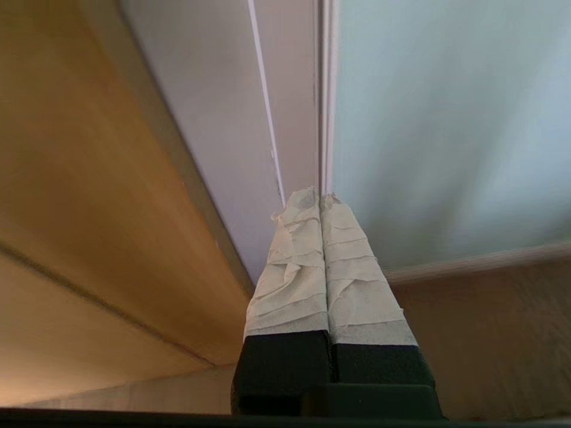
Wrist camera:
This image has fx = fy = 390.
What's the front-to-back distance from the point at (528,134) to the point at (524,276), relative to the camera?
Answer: approximately 51 cm
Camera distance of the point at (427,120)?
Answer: approximately 51 cm
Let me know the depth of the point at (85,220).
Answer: approximately 43 cm
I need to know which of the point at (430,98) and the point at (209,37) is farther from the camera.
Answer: the point at (430,98)
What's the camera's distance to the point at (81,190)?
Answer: approximately 39 cm
